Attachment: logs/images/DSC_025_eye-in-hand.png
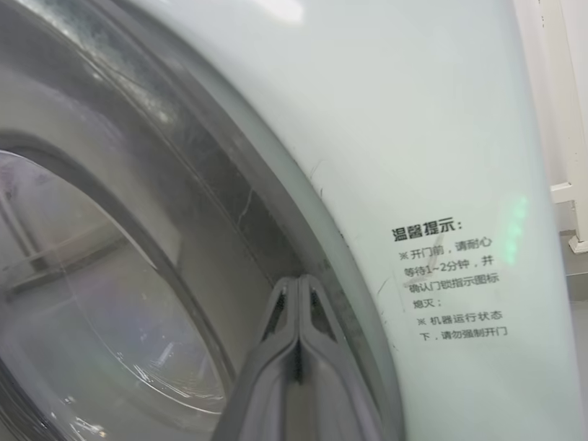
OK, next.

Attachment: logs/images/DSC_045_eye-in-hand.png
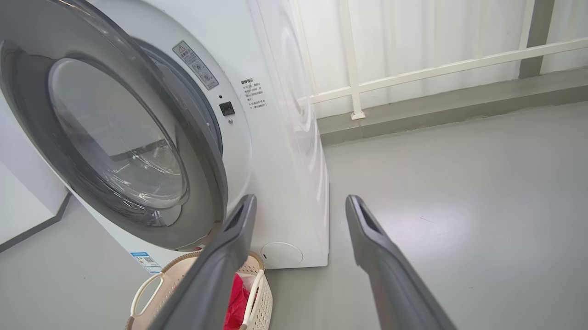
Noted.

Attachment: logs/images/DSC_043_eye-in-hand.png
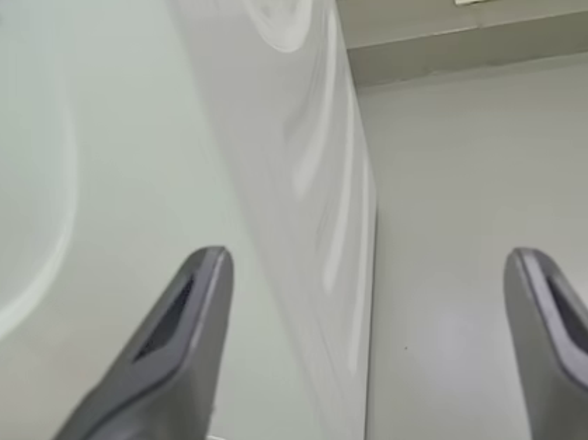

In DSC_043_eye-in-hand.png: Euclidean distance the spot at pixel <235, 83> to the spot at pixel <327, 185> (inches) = 8.1
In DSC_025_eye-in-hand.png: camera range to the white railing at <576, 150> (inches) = 28.9
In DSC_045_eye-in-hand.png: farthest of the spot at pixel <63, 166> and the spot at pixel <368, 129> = spot at pixel <368, 129>
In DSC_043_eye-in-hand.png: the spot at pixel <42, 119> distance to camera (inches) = 14.0
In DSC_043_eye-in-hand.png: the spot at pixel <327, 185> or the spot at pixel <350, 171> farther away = spot at pixel <350, 171>
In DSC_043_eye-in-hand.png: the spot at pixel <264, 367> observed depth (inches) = 17.0
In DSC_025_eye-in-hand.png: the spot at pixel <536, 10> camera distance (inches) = 28.0
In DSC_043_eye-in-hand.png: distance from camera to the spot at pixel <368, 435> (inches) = 23.6
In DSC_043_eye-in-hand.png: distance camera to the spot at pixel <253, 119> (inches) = 14.7
